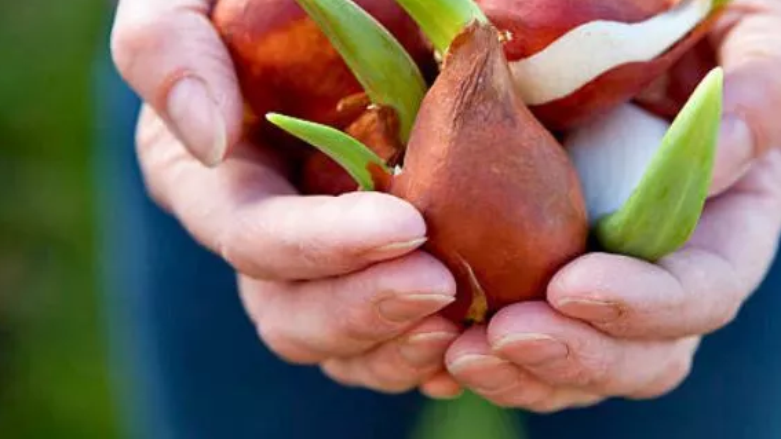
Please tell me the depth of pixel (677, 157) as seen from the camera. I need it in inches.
16.4 inches
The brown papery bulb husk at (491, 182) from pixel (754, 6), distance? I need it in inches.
4.3 inches
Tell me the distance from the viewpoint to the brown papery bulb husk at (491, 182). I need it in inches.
16.4 inches
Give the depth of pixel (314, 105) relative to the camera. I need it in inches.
18.0 inches
